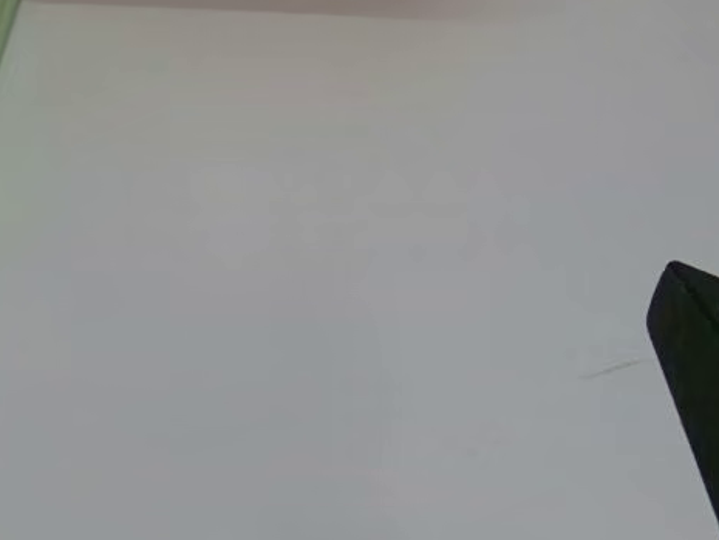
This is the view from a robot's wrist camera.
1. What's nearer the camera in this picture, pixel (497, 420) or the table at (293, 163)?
Pixel (497, 420).
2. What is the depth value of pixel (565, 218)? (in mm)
338 mm.
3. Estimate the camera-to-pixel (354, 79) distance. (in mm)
393 mm.
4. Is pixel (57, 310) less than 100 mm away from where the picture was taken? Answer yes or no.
No.
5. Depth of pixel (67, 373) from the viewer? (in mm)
251 mm.
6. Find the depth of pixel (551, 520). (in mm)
240 mm.
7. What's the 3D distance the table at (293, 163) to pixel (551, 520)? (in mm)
153 mm.
